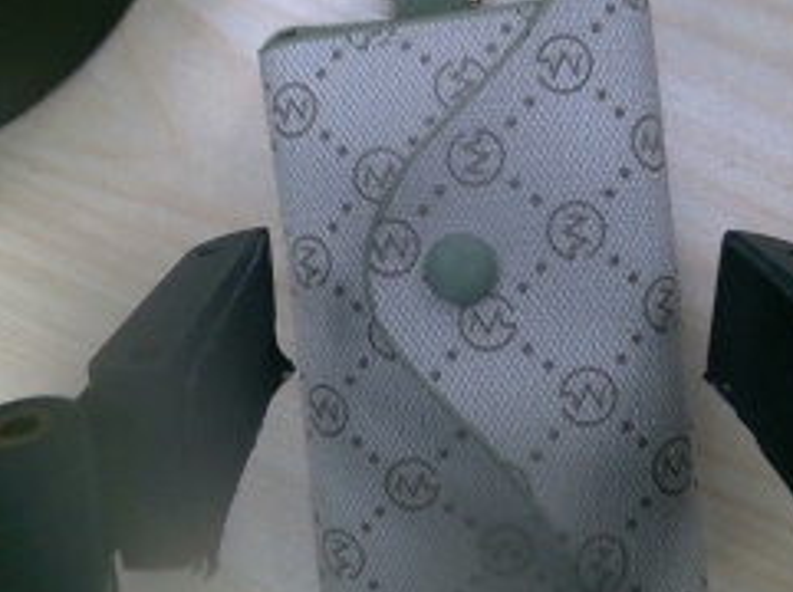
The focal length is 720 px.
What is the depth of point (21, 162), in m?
0.139
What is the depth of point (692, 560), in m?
0.105
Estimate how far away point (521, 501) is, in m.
0.108
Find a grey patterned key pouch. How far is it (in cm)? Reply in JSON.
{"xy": [468, 126], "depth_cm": 10.1}
